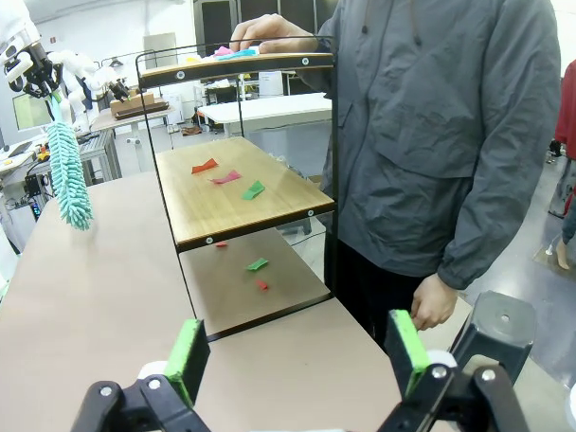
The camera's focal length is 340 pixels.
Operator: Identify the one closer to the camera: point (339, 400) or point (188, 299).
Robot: point (339, 400)
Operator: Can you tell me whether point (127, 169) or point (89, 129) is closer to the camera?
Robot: point (89, 129)
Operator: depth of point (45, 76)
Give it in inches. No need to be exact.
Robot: 26
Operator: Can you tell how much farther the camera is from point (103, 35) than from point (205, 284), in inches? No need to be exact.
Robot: 155
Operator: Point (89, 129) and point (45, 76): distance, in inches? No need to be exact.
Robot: 74
